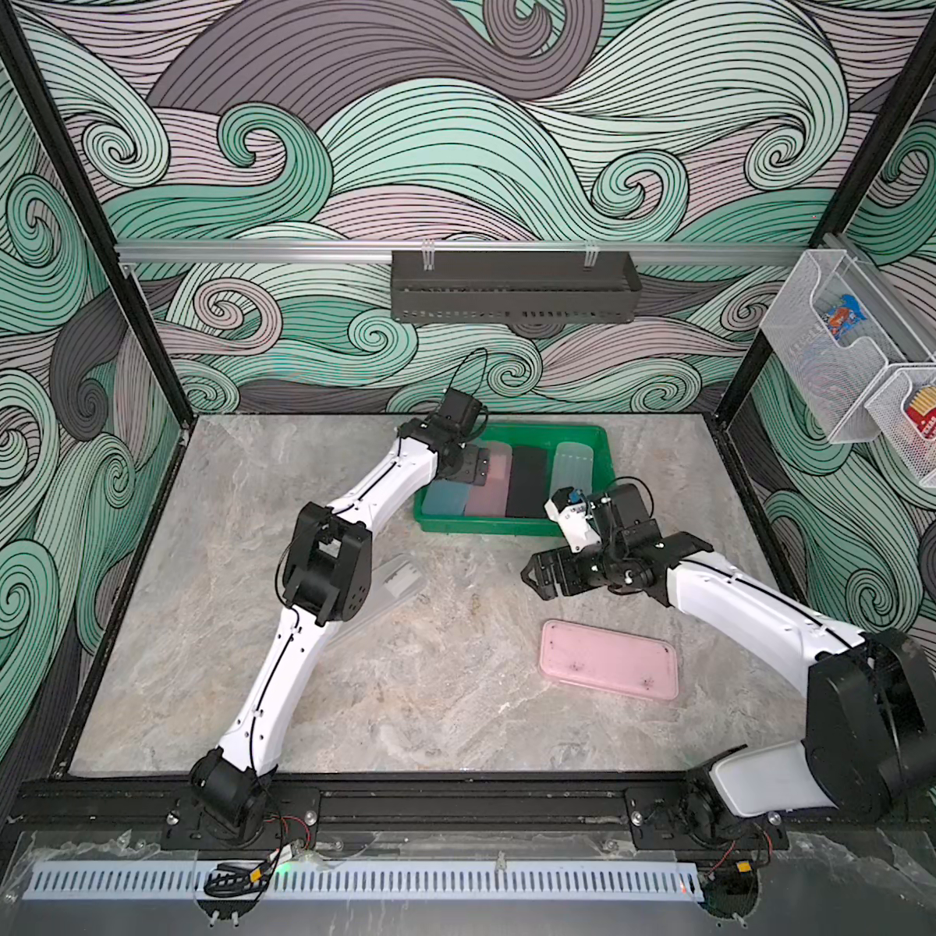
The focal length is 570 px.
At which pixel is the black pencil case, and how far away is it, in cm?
(528, 480), 110.6 cm
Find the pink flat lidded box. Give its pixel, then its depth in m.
(641, 666), 0.855 m
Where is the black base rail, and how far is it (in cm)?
(309, 817), 74.4 cm
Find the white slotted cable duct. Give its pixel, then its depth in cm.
(648, 880), 71.1 cm
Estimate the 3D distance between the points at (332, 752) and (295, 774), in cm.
5.7
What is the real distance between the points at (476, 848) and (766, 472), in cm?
87.7
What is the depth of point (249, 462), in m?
1.158
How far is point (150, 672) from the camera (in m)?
0.882
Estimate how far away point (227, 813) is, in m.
0.645
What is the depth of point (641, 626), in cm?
92.9
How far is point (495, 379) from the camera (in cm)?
122.2
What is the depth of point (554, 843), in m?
0.734
